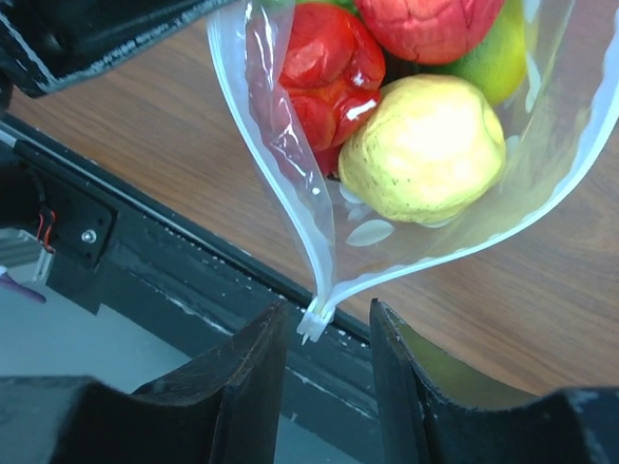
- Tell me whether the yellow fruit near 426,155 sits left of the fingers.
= no
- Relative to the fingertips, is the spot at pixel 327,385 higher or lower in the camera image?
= lower
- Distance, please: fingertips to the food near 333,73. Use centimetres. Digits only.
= 9.4
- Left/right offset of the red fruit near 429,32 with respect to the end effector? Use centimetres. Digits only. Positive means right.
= +3.9
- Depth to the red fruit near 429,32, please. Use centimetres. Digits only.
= 15.8
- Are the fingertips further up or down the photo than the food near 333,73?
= down
